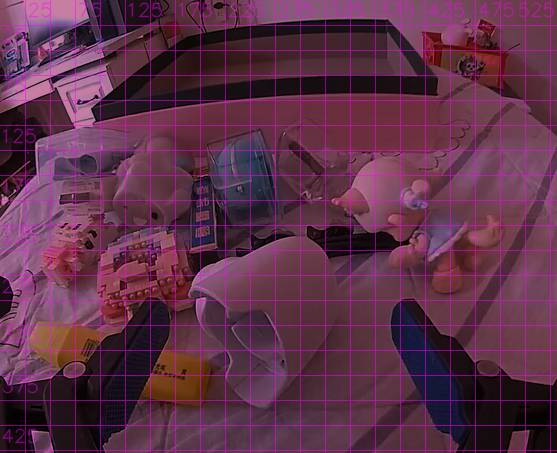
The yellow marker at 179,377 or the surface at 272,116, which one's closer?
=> The yellow marker at 179,377.
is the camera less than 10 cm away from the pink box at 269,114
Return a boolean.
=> False
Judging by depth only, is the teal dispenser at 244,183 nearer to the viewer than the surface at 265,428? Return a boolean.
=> False
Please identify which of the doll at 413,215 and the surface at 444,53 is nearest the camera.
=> The doll at 413,215.
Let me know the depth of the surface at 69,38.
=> 125.0 cm.
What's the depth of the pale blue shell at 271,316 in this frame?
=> 9.9 cm.
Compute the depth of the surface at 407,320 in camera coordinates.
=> 9.7 cm.
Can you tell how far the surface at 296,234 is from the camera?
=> 18.1 cm.
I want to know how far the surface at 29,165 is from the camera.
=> 143.0 cm.
